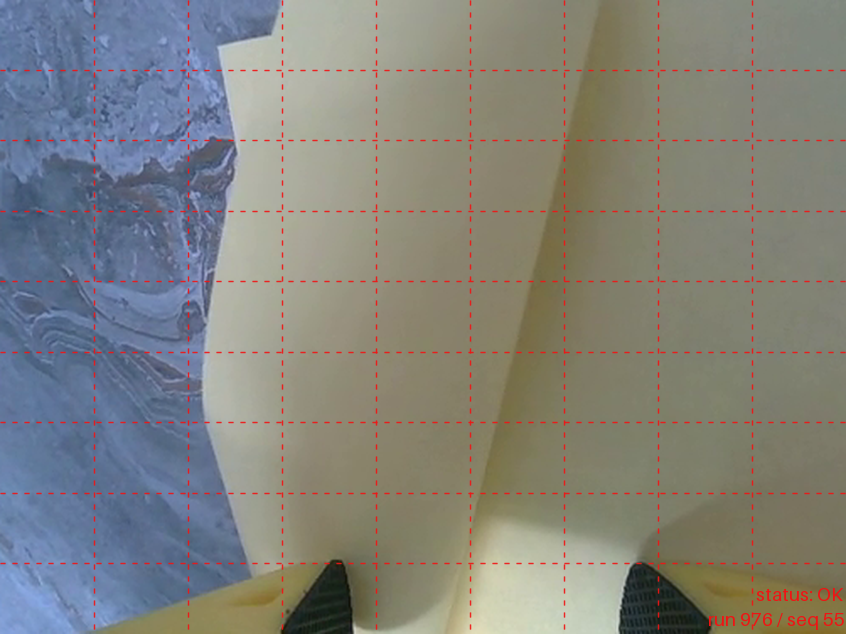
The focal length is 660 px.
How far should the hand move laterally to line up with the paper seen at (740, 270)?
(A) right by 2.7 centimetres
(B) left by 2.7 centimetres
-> A
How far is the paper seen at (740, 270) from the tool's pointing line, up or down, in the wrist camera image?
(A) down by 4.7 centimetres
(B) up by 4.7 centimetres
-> B
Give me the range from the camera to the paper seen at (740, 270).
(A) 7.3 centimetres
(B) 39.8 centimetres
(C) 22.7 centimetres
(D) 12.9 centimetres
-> A
